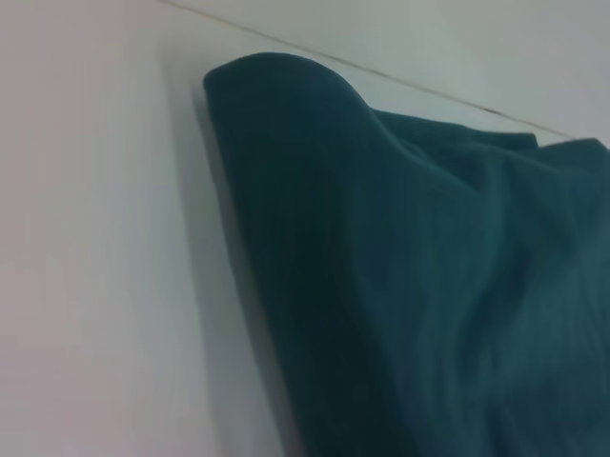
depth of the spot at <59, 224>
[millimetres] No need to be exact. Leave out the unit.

192

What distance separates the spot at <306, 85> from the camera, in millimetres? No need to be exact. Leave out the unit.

237

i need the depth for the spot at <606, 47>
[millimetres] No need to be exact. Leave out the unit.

626

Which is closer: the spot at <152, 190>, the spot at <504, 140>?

spot at <152, 190>

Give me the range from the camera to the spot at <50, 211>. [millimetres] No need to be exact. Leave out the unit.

192

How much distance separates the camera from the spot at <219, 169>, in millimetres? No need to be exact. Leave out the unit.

242

